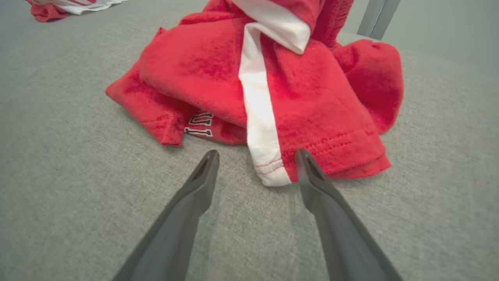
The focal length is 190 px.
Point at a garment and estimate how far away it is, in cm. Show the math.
Pixel: (218, 70)
Edges: (106, 93), (403, 93)
Size in the image = 403 - 106 = 297 px
True size: about 21.1 cm
Depth = focal length * true size / size in the image = 190 * 21.1 / 297 = 13.5 cm
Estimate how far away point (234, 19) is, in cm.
13.0
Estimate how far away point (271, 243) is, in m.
0.103
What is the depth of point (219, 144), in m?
0.138
